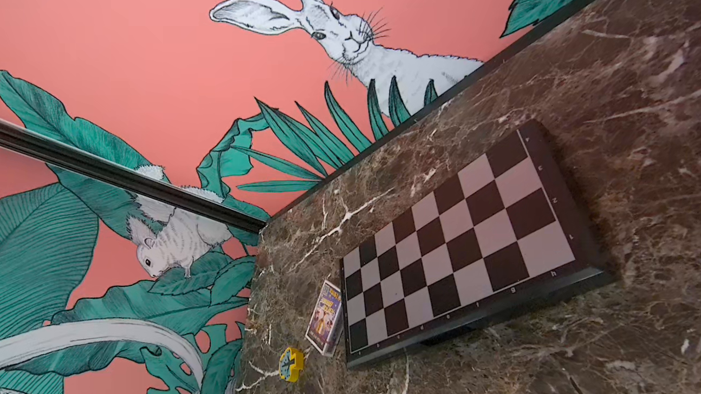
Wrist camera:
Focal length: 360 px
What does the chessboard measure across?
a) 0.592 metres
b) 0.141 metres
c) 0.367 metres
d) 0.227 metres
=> b
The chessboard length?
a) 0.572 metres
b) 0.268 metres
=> b
